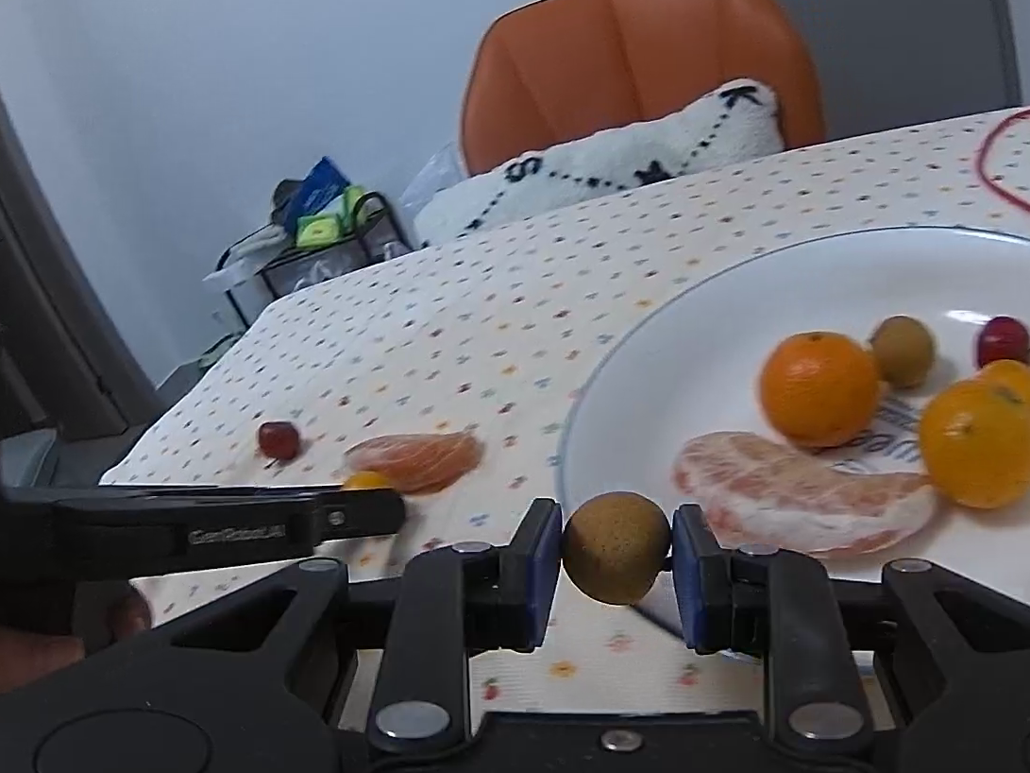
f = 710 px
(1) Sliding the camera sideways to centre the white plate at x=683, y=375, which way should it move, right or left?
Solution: right
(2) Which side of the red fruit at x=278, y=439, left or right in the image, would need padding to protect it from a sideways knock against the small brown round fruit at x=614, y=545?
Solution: right
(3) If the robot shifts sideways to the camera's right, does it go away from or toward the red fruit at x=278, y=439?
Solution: away from
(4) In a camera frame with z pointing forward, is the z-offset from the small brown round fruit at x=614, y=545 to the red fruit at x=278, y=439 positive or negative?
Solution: positive
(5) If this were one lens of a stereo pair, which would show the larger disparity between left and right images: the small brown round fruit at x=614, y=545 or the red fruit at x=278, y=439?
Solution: the small brown round fruit
